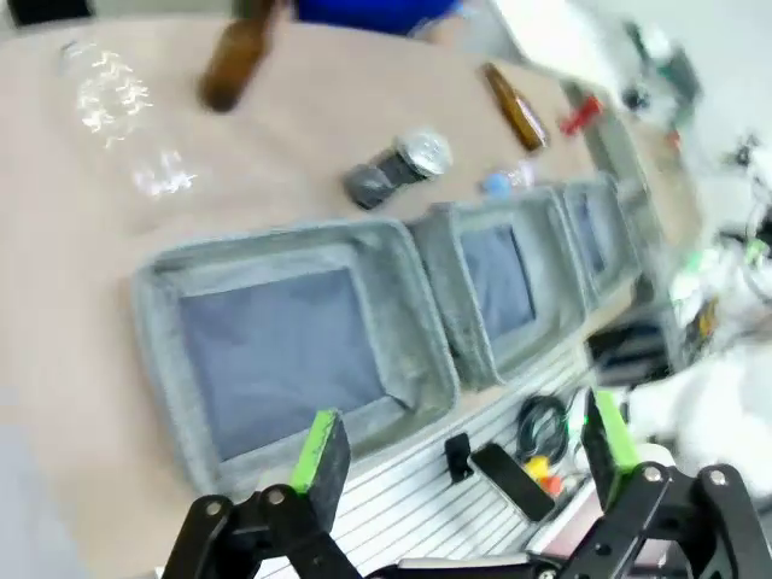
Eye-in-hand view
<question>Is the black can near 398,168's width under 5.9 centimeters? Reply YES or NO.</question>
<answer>YES</answer>
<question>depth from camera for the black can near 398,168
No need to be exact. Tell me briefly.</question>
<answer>The depth is 46 centimeters.</answer>
